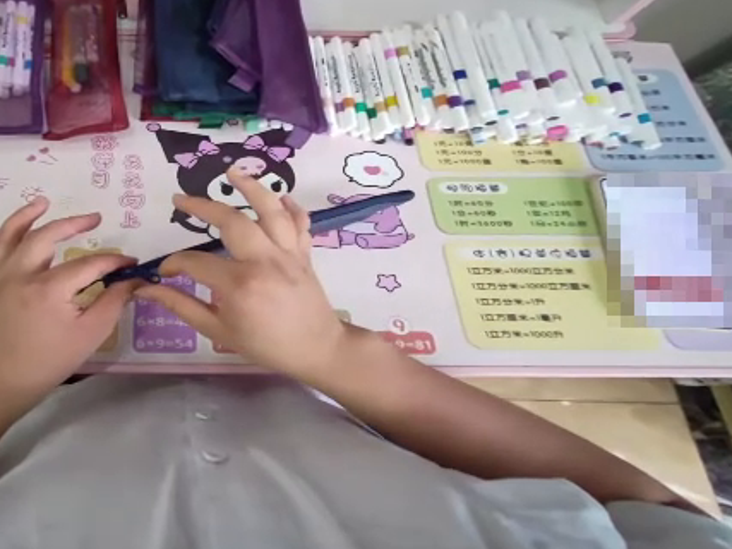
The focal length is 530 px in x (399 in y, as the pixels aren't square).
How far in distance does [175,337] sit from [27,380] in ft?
0.435

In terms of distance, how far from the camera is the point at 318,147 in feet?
1.576

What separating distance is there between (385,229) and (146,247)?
19.8 centimetres

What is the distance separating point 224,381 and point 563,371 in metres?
0.254

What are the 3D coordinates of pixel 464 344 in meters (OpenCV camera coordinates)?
(0.065, 0.067, 0.467)

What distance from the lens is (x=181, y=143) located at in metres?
0.433

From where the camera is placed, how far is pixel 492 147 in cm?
53.7

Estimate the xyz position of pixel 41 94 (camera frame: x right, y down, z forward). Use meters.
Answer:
(-0.268, -0.206, 0.383)

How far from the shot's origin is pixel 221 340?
0.296m

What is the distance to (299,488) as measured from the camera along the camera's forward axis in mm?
246

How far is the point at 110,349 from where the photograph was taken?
369 millimetres

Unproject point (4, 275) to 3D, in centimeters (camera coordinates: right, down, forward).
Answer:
(-19.2, 0.6, 25.0)

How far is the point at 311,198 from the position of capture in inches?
18.26

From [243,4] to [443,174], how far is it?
262mm

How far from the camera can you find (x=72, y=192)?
0.386m

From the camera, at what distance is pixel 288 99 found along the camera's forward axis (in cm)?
45.9
